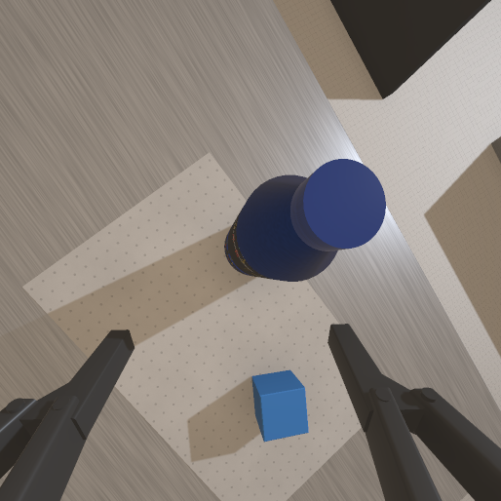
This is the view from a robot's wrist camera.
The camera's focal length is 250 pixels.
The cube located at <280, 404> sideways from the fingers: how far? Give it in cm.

right 3.6

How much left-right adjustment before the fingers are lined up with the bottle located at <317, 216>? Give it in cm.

right 3.1

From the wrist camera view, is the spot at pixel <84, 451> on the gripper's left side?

Yes

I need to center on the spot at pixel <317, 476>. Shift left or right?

right

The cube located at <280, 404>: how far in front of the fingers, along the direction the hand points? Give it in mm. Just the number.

47

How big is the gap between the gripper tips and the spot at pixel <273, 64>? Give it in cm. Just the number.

27.9

